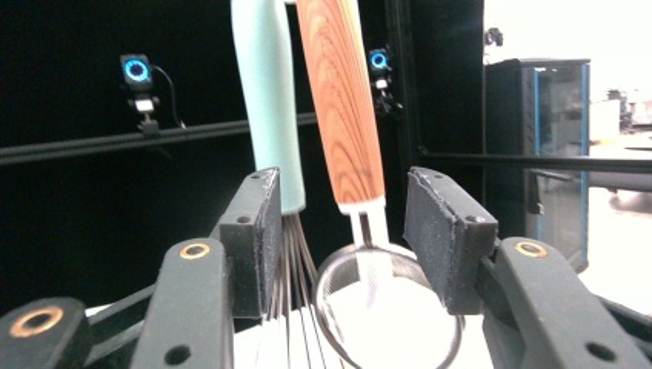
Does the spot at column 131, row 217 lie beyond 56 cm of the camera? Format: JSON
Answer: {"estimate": true}
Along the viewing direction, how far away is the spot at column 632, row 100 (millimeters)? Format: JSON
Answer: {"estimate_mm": 3711}
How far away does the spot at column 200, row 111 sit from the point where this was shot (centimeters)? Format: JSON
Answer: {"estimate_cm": 111.2}
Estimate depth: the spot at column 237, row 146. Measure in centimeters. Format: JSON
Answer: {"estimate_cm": 121.4}
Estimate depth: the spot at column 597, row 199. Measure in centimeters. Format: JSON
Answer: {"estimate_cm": 295.9}
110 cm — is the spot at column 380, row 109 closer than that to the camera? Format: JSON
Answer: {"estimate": false}
